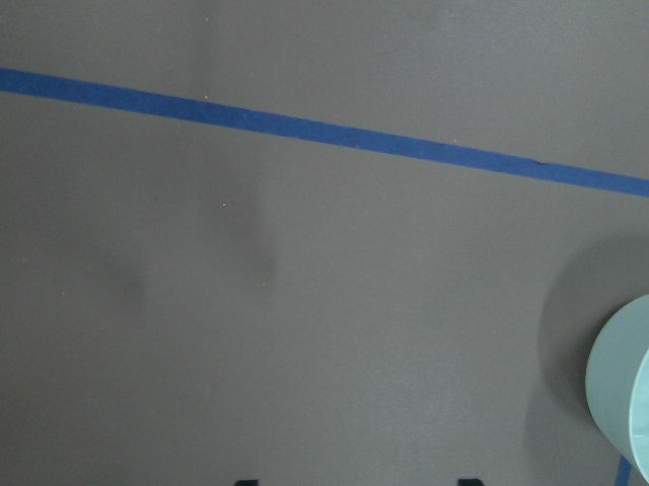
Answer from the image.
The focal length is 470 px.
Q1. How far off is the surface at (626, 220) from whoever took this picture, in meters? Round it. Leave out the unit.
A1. 0.27

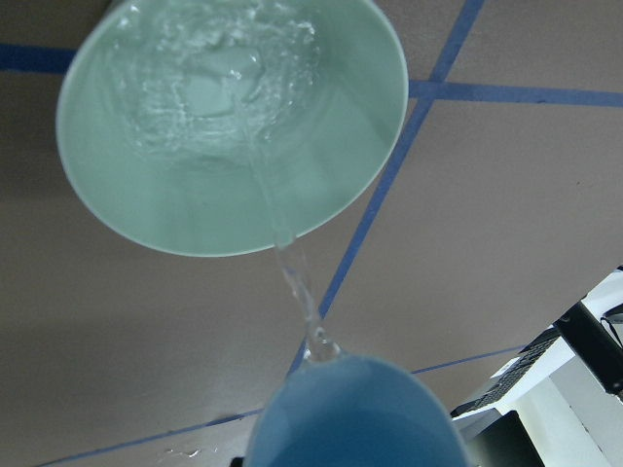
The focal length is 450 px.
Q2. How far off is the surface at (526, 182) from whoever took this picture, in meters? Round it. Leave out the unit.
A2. 0.32

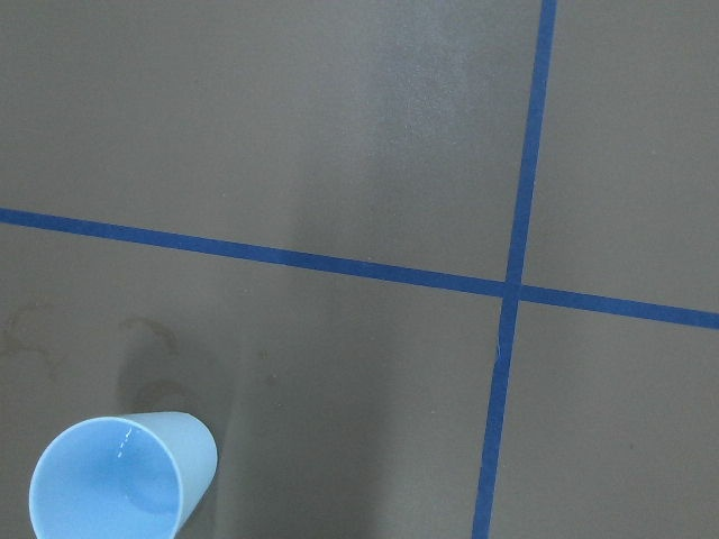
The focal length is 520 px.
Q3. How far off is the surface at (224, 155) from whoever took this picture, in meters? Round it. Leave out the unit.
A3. 0.35

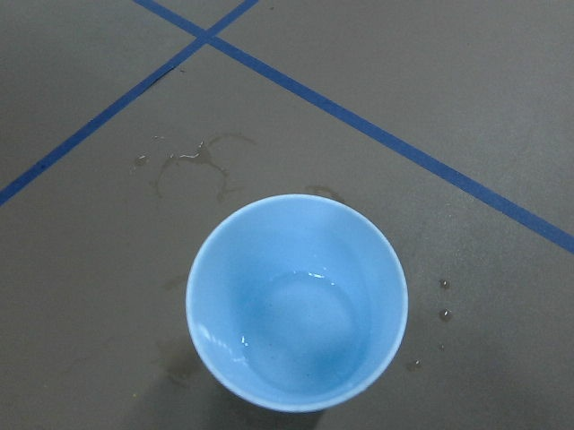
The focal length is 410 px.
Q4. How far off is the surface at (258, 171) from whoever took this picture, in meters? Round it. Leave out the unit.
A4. 0.27

